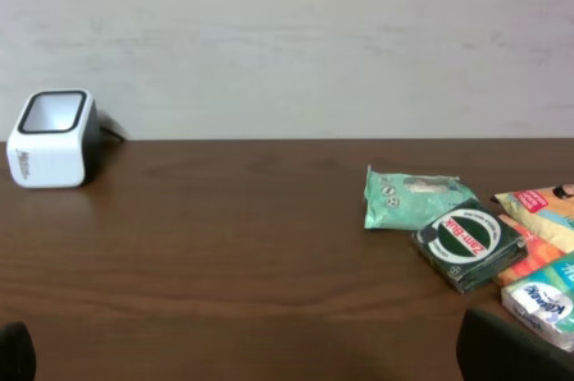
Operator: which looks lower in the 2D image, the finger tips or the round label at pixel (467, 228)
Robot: the finger tips
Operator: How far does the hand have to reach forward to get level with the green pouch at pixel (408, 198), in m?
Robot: 0.304 m
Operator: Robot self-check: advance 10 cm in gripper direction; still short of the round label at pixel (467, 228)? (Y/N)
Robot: Y
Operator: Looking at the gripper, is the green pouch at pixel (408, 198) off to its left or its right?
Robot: right
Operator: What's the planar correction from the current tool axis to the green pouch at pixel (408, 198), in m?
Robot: 0.167 m right; 0.096 m down
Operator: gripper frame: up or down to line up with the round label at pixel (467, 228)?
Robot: down
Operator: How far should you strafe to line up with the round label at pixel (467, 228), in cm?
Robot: 19.7 cm right
